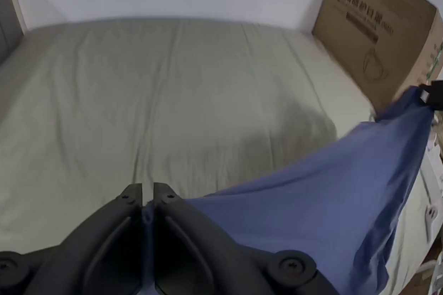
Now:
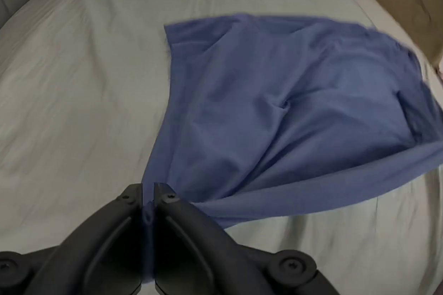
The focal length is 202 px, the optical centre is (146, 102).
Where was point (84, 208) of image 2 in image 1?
hidden
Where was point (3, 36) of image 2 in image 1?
out of view
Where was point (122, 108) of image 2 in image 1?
[81, 191]
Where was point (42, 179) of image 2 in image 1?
[30, 236]
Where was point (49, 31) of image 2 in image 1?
[25, 108]
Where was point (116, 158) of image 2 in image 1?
hidden
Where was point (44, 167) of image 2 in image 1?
[31, 228]
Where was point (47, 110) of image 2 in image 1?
[29, 186]
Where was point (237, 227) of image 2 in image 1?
hidden
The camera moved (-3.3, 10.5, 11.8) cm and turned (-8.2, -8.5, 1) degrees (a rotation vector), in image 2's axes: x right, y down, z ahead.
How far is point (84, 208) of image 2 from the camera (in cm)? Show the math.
Same point in image 1: hidden, so can't triangulate
Depth ≈ 18.1 cm
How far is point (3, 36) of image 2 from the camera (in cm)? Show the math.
Same point in image 1: out of view, so can't triangulate
Depth ≈ 44.3 cm
